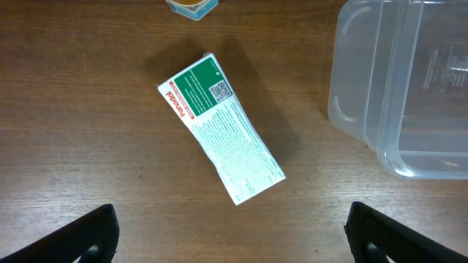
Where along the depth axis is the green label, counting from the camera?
About 18.5 cm.
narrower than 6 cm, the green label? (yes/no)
yes
